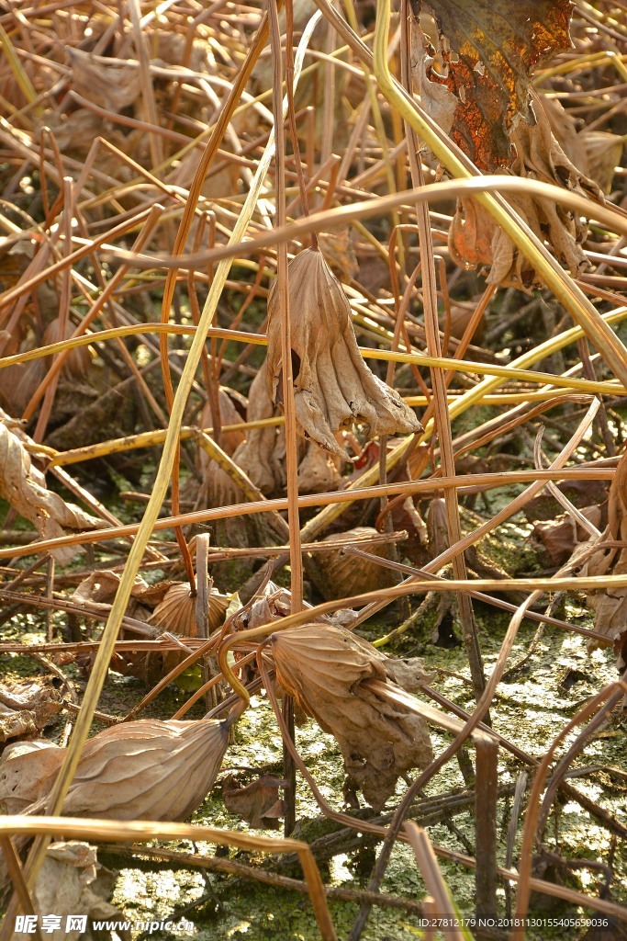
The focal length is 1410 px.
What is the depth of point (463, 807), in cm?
157.8
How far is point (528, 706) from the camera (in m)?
1.84
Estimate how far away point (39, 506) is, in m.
1.76
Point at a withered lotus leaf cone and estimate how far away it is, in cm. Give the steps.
Pixel: (146, 770)
Edges: (44, 792), (225, 747)
Apparent span = √((225 - 44)² + (792 - 747)²) = 187 px
True span ≈ 19.0 cm
Distance = focal length × true span / apparent span = 1410 × 19.0 / 187 = 143.3 cm
